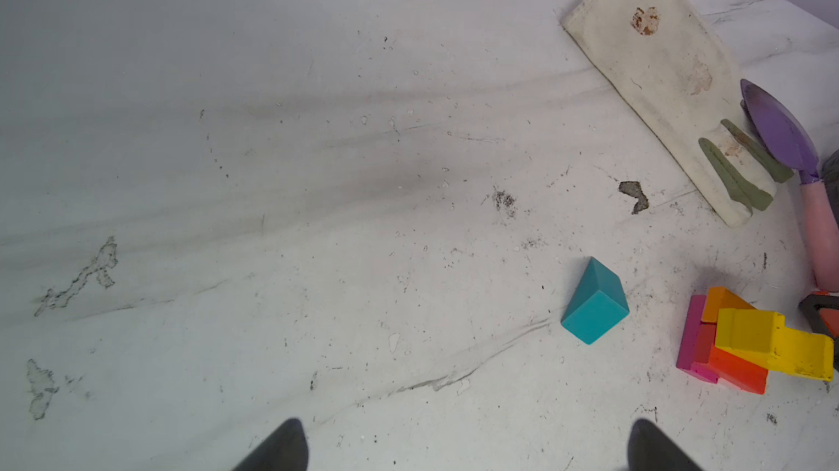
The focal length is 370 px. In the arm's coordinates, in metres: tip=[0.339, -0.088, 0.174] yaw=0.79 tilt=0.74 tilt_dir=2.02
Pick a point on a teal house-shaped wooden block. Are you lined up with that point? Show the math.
Teal house-shaped wooden block: at (597, 310)
Going straight down, the gripper lands at: (397, 370)
Error right in the picture ≈ 0.138 m
Error up in the picture ≈ 0.035 m
Picture right, in the arm's axes = (cos(yaw), sin(yaw)) = (cos(0.79), sin(0.79)) = (0.704, 0.710)
Picture up, in the arm's axes = (-sin(yaw), cos(yaw)) = (-0.710, 0.704)
Move = error right × picture right + error up × picture up = 0.138 × (0.704, 0.710) + 0.035 × (-0.710, 0.704) = (0.072, 0.123) m
Goal = tip + move = (0.339, -0.088) + (0.072, 0.123) = (0.411, 0.035) m
Distance to move = √(0.072² + 0.123²) = 0.143 m
Lined up (within 0.02 m)? 0.143 ≥ 0.02, so no
